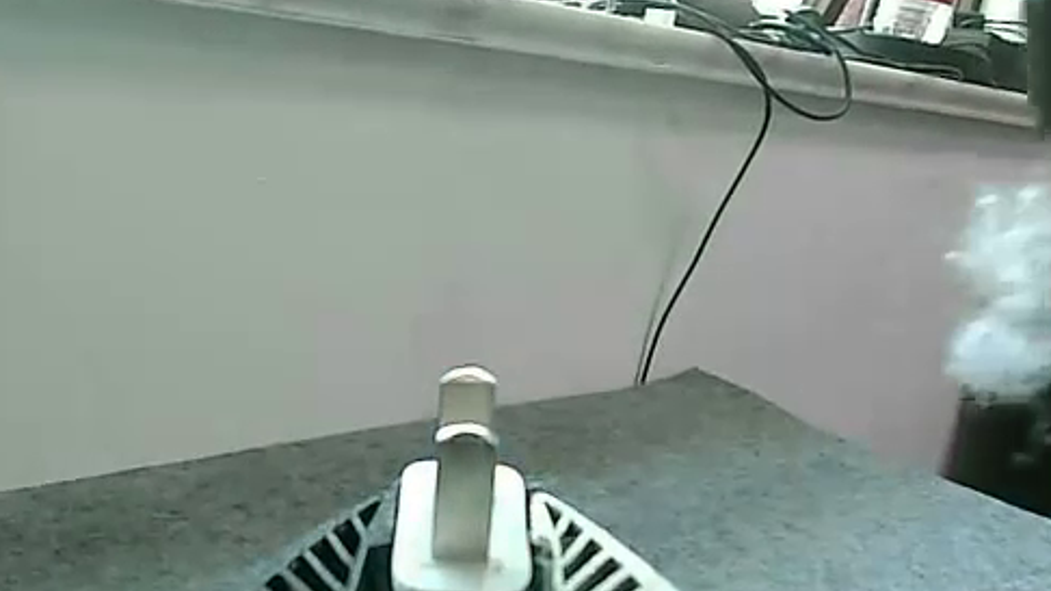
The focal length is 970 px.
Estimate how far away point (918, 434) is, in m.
1.11
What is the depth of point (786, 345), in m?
0.90
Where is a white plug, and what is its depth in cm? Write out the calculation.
Position in the image: (463, 566)
Edge pixels: (394, 576), (530, 576)
Apparent size = 530 - 394 = 136 px
Real size: about 1.6 cm
Distance = focal length * real size / apparent size = 970 * 1.6 / 136 = 11.4 cm
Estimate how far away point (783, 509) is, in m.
0.65
